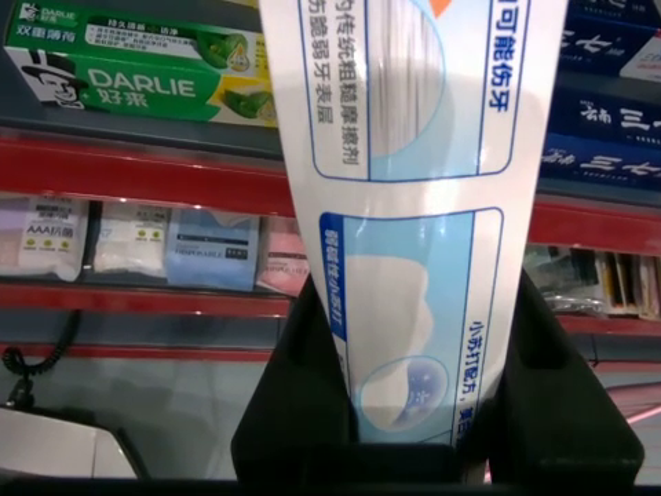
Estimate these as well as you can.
From where the picture was taken, the spot at pixel (106, 273) is about 65.8 cm away.
A straight line from the spot at pixel (463, 190) to the spot at pixel (638, 90) would be 44.0 cm long.
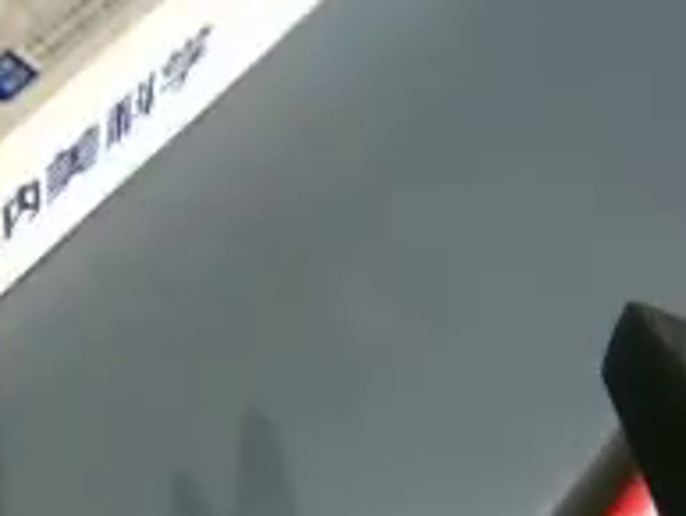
From where the picture was taken, the spot at pixel (613, 478) is about 26.4 cm away.
A straight line from the spot at pixel (488, 144) to the spot at pixel (97, 147) would be 10.1 cm long.
